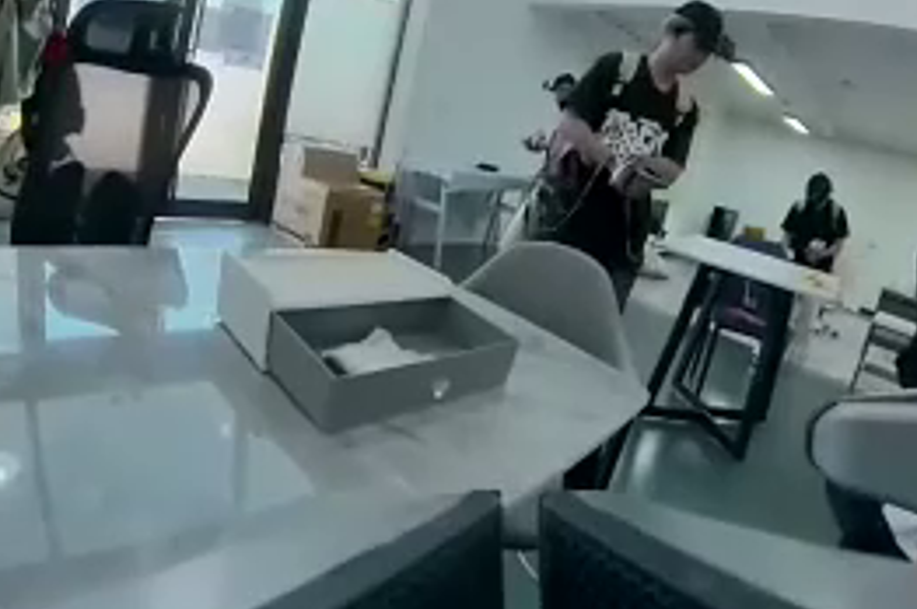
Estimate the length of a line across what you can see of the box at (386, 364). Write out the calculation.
True size ≈ 24.7 cm
Opposite edges: (271, 374), (512, 355)
Size in the image = √((512 − 271)² + (374 − 355)²) = 242 px
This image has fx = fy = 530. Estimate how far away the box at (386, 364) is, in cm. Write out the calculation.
Distance = focal length × true size ÷ size in the image = 530 × 24.7 ÷ 242 = 54.1 cm
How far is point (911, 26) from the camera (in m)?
2.838
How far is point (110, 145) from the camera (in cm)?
102.5
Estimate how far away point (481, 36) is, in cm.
438.6
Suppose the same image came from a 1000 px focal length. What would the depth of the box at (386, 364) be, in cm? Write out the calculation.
Distance = focal length × true size ÷ size in the image = 1000 × 24.7 ÷ 242 = 102.1 cm
